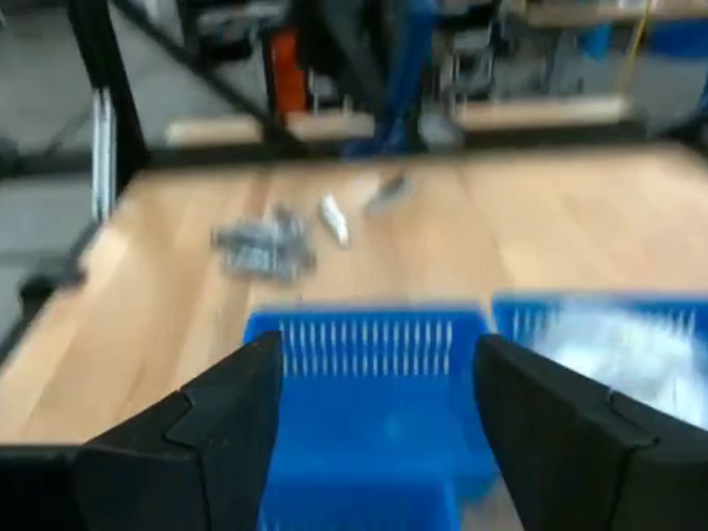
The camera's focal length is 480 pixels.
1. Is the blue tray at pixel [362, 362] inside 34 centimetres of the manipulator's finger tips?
yes
